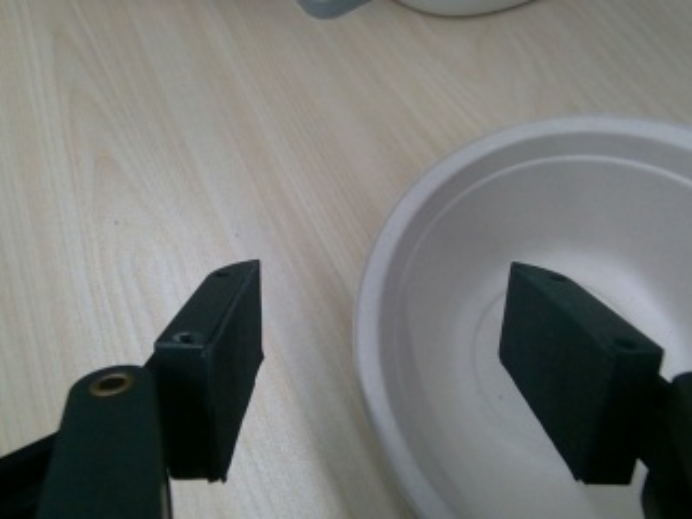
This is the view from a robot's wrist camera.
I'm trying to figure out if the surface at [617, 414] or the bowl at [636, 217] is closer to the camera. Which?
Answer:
The surface at [617, 414]
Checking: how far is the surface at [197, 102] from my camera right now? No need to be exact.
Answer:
Roughly 0.21 metres
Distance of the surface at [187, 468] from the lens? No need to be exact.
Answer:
Roughly 0.07 metres
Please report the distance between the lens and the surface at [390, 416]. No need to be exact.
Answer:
Roughly 0.11 metres
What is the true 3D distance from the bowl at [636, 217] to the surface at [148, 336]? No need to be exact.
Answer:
Roughly 0.17 metres
